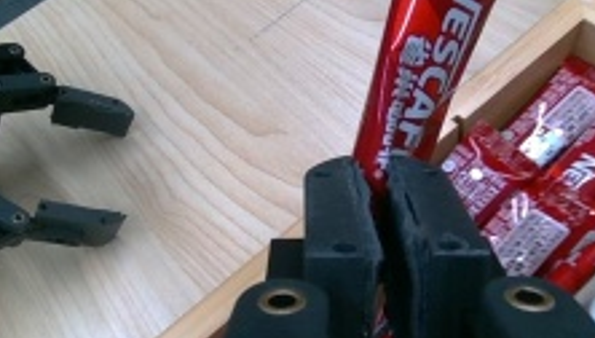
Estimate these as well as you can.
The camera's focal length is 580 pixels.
Input: Please tell me whether the point at (349, 291) or the point at (89, 240) is farther from the camera. Use a full sentence.
Output: Measured from the camera, the farther of the point at (349, 291) and the point at (89, 240) is the point at (89, 240).
Input: Which is nearer to the camera, would you say: the point at (188, 199) or the point at (532, 288)? Use a full sentence.
Output: Comparing the point at (188, 199) with the point at (532, 288), the nearer to the camera is the point at (532, 288).
Input: What's the distance to the point at (87, 122) from the camera position? Use a full sentence.
Output: Measured from the camera, the point at (87, 122) is 320 millimetres away.
Input: depth from camera for the point at (84, 162)
Use a full sentence.
Output: Seen from the camera, the point at (84, 162) lies at a depth of 330 millimetres.
Input: How far does the point at (349, 291) sit from the point at (121, 210)? Use a full sentence.
Output: Measured in 3D, the distance from the point at (121, 210) to the point at (349, 291) is 250 millimetres.
